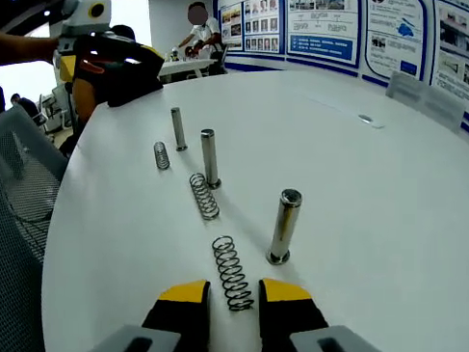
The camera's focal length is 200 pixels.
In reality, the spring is 17 millimeters wide.
